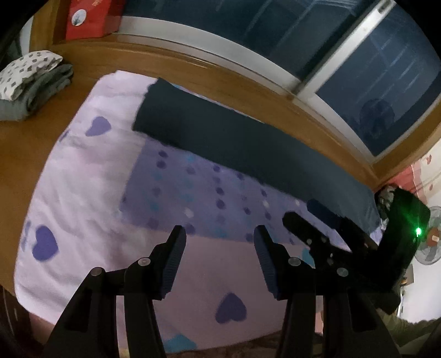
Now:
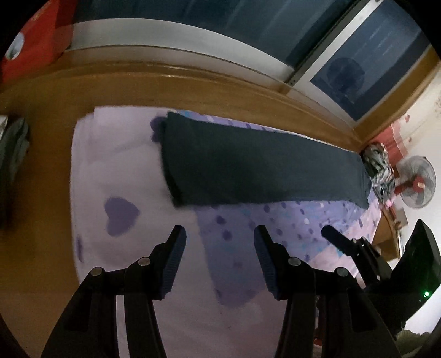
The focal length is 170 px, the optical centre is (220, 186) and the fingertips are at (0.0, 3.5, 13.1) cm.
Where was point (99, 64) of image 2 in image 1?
[135, 44]
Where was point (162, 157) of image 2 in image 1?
[141, 104]
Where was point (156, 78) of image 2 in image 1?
[172, 60]
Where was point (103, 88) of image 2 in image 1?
[130, 60]
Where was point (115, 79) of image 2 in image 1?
[142, 55]
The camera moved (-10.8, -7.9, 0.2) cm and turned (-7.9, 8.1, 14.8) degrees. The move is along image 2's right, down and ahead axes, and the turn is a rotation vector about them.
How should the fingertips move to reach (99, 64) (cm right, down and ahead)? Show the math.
In image 1: (135, 44)
Lens distortion: too large to triangulate
Depth by eye ≈ 12.3 cm
Right of the camera ≈ -14.5 cm
Down from the camera ≈ -14.7 cm
From the fingertips = (right, down, depth) - fingertips = (-14.5, -14.7, 12.3) - (0.0, 3.5, 13.1) = (-14.5, -18.2, -0.8) cm
Between the fingers? no
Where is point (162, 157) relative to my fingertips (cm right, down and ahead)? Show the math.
In image 1: (141, 104)
Lens distortion: too large to triangulate
Depth by eye ≈ 17.9 cm
Right of the camera ≈ -6.5 cm
Down from the camera ≈ -3.2 cm
From the fingertips = (right, down, depth) - fingertips = (-6.5, -3.2, 17.9) - (0.0, 3.5, 13.1) = (-6.5, -6.7, 4.8) cm
Between the fingers? no
